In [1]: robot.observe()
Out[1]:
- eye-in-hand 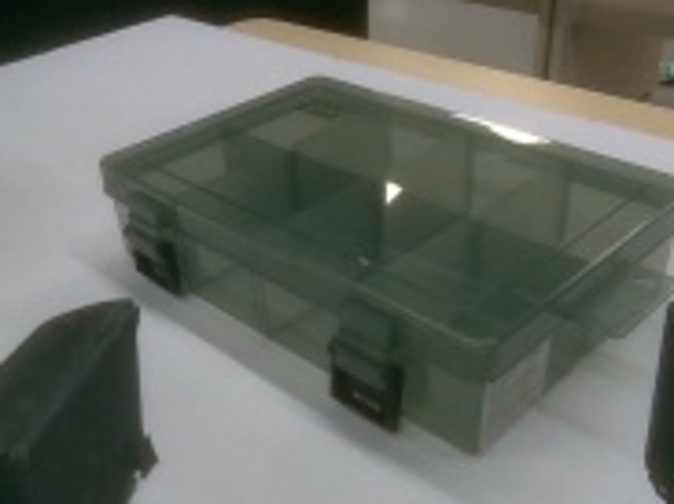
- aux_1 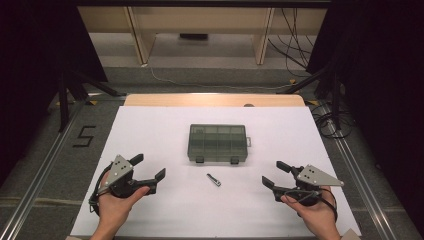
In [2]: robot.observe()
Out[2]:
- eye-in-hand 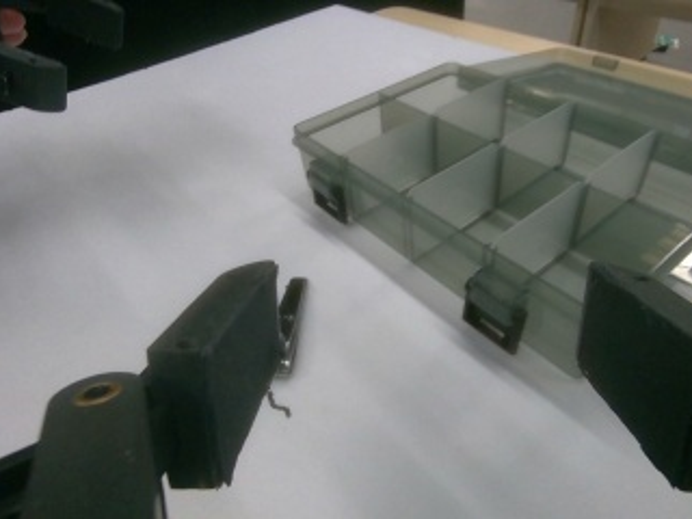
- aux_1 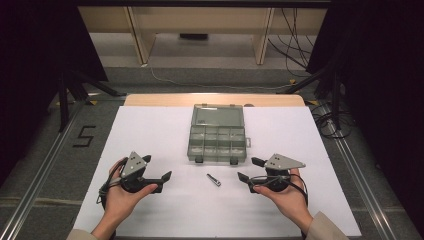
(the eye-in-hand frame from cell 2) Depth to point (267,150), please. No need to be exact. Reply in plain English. Its depth is about 341 mm.
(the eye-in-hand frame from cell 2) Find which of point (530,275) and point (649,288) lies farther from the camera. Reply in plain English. I'd go with point (530,275).
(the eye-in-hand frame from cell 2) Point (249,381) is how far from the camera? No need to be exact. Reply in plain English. 84 mm from the camera.
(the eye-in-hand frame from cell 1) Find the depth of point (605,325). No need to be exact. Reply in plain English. About 245 mm from the camera.
